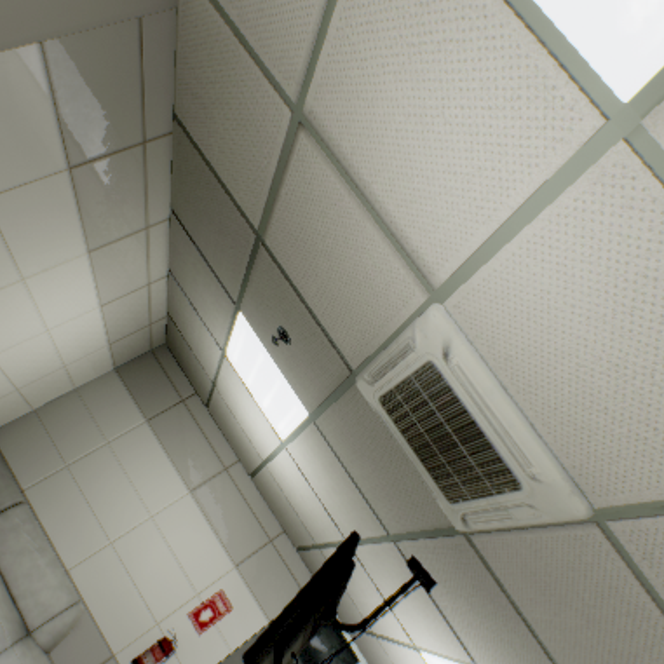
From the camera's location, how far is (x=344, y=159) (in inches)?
90.7

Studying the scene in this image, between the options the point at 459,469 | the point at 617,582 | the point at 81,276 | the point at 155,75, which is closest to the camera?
the point at 617,582

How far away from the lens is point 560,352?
186cm

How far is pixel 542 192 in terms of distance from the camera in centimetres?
165

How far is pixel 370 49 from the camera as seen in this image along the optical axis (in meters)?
1.91

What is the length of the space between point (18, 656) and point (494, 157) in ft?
18.2

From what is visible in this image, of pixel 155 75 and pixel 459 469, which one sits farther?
pixel 155 75

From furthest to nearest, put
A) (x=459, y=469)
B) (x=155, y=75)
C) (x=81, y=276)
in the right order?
1. (x=81, y=276)
2. (x=155, y=75)
3. (x=459, y=469)

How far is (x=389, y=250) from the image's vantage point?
7.69 feet

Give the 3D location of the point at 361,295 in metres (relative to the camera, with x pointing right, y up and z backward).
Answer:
(0.14, 0.17, -2.69)

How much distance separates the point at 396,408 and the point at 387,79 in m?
1.53

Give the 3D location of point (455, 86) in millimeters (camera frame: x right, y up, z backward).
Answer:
(366, 731, -1707)

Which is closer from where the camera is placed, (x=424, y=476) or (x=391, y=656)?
(x=424, y=476)

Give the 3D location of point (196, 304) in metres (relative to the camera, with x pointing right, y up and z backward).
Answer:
(-1.25, 0.25, -5.04)

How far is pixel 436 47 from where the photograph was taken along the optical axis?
5.57ft

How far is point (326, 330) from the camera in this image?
10.4ft

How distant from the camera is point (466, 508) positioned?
107 inches

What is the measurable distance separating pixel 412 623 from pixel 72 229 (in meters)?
3.92

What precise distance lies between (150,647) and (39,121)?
17.0ft

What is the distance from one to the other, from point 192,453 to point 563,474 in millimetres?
5257

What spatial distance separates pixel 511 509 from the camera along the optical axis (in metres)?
2.41

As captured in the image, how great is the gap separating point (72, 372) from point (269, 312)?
3.39 metres

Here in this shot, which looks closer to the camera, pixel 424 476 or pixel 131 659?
pixel 424 476
